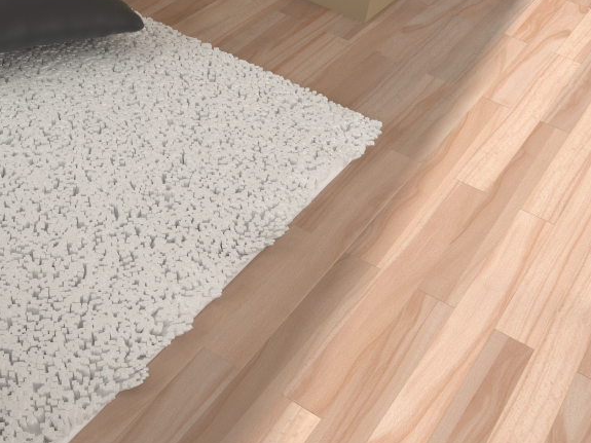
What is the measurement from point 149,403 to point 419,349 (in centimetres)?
54

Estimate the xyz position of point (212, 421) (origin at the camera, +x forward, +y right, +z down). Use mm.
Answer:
(1595, -145, 345)

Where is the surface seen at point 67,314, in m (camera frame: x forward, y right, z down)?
(1.67, -0.42, 0.17)

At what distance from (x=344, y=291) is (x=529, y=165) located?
0.73 metres

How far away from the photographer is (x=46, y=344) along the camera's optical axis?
1.61 metres

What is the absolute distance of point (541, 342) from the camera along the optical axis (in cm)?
188

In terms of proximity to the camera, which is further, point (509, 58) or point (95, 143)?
point (509, 58)

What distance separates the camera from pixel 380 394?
5.60 feet

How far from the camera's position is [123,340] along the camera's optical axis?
1.65 meters

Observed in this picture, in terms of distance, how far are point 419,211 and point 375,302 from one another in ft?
1.11

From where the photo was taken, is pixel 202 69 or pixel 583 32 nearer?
pixel 202 69

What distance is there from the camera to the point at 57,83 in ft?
7.29

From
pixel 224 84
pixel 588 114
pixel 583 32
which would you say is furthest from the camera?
pixel 583 32

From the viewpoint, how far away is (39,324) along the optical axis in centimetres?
164

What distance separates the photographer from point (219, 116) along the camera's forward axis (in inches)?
87.8

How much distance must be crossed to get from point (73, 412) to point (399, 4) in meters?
1.89

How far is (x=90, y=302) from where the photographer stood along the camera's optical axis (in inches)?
67.0

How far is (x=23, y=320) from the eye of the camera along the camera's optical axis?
5.39 ft

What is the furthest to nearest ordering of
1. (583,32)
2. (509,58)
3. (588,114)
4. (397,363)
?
(583,32), (509,58), (588,114), (397,363)

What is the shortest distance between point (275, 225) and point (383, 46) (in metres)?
0.95

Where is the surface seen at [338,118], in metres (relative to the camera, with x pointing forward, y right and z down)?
(2.30, 0.11, -0.26)

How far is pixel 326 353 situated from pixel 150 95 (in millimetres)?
864
